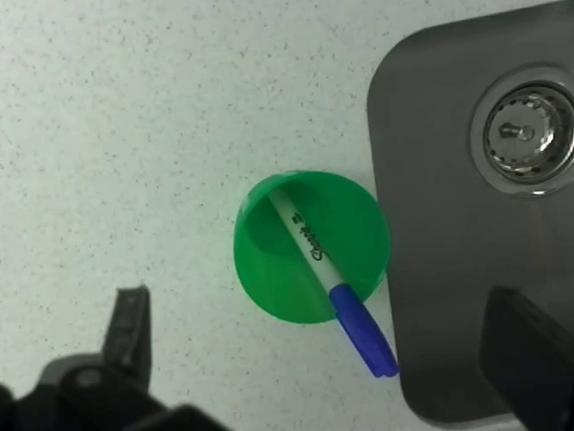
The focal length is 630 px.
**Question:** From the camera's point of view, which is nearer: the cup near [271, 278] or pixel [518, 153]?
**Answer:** cup near [271, 278]

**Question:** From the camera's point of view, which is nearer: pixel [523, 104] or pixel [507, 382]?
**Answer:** pixel [507, 382]

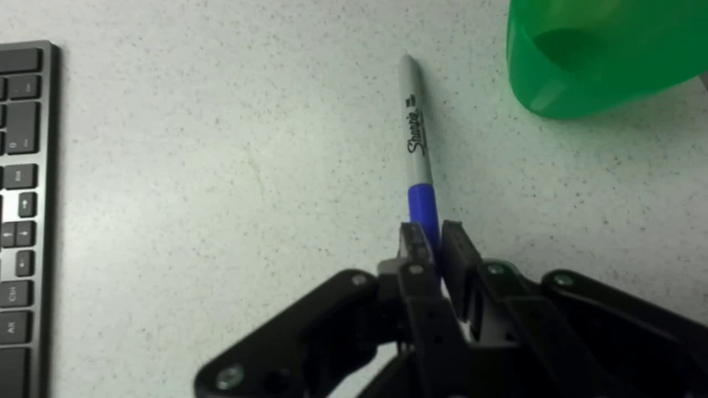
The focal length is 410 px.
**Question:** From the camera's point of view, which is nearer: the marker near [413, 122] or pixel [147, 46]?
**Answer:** marker near [413, 122]

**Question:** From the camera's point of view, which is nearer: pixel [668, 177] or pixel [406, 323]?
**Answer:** pixel [406, 323]

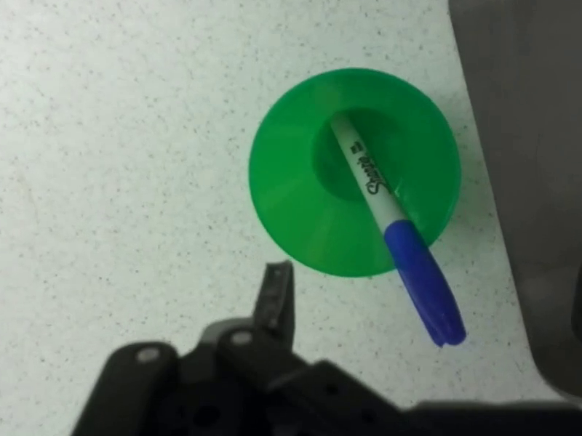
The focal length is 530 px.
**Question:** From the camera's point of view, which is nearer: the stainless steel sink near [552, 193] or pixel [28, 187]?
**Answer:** stainless steel sink near [552, 193]

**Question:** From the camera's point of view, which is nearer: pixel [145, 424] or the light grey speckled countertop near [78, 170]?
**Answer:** pixel [145, 424]

